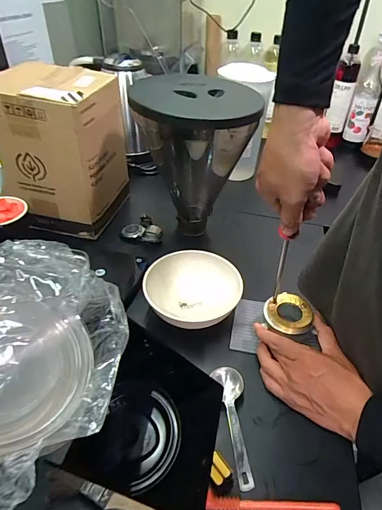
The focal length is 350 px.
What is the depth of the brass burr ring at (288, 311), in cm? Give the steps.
Opposite edges: (262, 313), (313, 313)
True size parallel to the image plane ≈ 7.2 cm
Apparent size = 313 - 262 = 51 px
Distance from the camera = focal length * true size / apparent size = 350 * 7.2 / 51 = 49.4 cm
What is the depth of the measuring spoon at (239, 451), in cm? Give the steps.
Opposite edges: (224, 366), (254, 487)
True size parallel to the image plane ≈ 14.5 cm
Apparent size = sqrt((254 - 224)^2 + (487 - 366)^2) = 125 px
Distance from the camera = focal length * true size / apparent size = 350 * 14.5 / 125 = 40.6 cm
